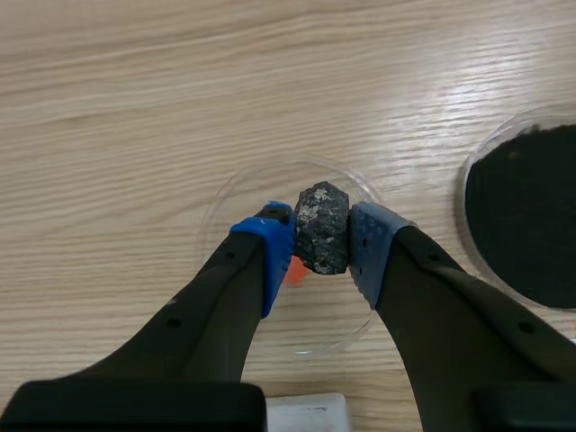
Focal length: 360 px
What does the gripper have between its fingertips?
It is holding a dark grey, speckled, stone-like piece.
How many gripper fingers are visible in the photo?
Two gripper fingers are visible.
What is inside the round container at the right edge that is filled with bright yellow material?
The material in the round container at the right edge is black, not bright yellow.
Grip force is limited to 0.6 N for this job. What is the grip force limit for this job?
The grip force limit is 0.6 N.
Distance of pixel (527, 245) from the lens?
The camera is 15.3 centimetres from pixel (527, 245).
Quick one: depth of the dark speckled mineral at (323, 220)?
The camera is 13.7 centimetres from the dark speckled mineral at (323, 220).
